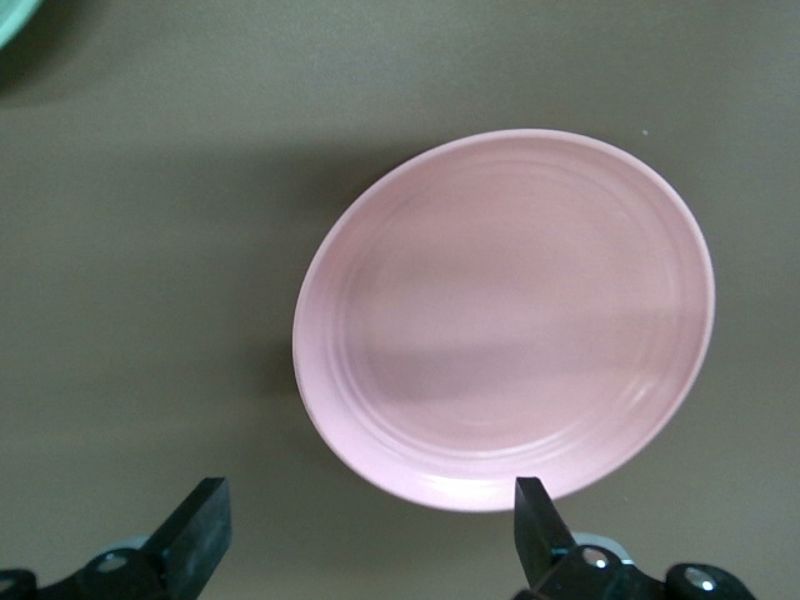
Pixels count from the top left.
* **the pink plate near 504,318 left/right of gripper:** Right.
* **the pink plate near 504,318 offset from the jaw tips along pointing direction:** 9 cm.
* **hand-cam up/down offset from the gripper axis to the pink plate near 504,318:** 5 cm up.
